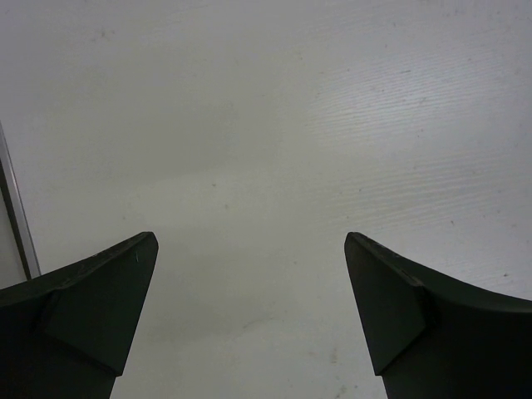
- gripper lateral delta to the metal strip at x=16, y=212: Left: 24.7 centimetres.
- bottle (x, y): Bottle not visible.
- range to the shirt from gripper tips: Not in the image.
